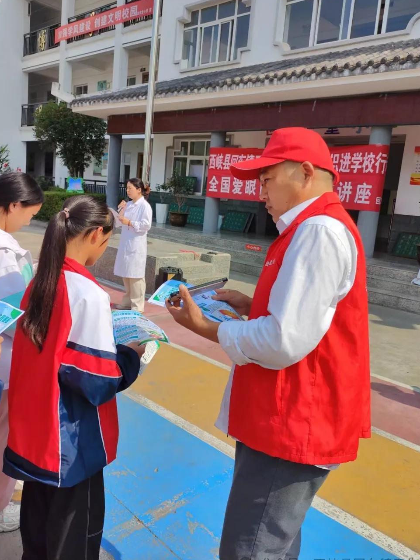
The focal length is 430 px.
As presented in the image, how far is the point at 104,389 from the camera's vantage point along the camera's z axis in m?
1.35

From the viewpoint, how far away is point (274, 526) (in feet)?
4.09

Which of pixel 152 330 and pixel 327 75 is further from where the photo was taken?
pixel 327 75

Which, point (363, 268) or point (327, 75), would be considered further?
point (327, 75)

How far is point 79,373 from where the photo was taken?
133 centimetres

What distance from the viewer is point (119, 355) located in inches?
58.3

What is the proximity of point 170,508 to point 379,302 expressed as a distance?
5.71m

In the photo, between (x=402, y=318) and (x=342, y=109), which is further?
(x=342, y=109)

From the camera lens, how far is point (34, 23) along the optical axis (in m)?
21.2

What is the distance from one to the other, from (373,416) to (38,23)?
24.8m

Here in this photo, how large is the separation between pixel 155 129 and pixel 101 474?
11024mm

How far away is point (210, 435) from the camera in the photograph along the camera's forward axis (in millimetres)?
2875

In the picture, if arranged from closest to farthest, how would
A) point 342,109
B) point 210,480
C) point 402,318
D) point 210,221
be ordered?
1. point 210,480
2. point 402,318
3. point 342,109
4. point 210,221

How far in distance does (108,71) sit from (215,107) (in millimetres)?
10359

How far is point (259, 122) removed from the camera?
9.34 metres

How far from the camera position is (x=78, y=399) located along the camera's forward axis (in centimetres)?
141

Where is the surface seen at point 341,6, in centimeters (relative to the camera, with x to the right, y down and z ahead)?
(283, -585, 904)

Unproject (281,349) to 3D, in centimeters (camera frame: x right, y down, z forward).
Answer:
(18, 18, 109)

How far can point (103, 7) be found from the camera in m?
16.1

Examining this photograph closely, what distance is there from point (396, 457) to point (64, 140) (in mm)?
14681

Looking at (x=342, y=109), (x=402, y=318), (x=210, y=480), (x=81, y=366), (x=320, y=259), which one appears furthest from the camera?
(x=342, y=109)

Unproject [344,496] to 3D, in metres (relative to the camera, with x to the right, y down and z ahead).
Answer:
(0.74, 1.19, 2.40)

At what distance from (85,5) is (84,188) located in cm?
968
